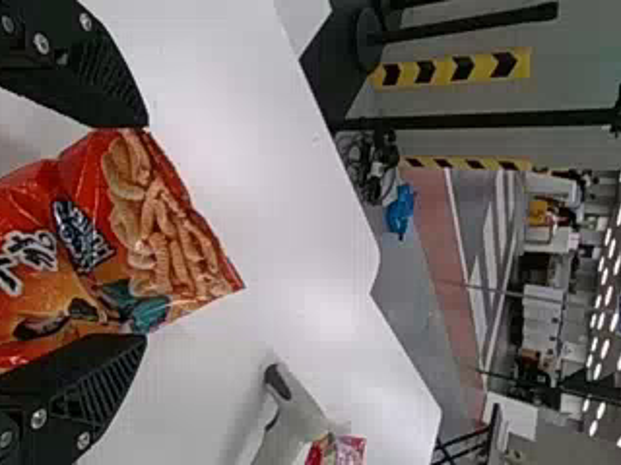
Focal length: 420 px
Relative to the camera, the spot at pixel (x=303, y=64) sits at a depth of 1811 mm.
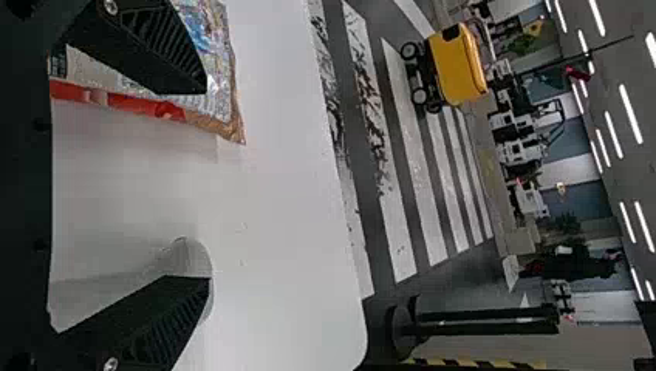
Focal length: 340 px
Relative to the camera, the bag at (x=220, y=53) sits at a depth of 336 mm.
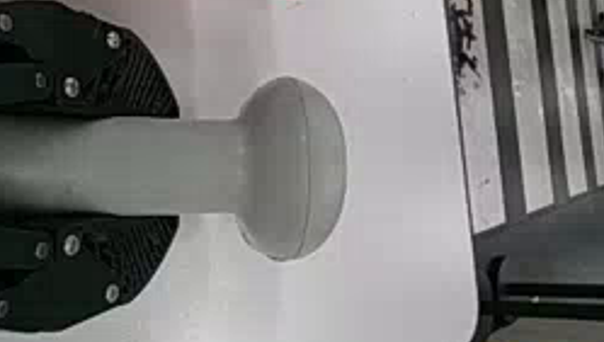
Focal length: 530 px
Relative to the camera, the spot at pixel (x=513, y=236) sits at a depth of 2619 mm.
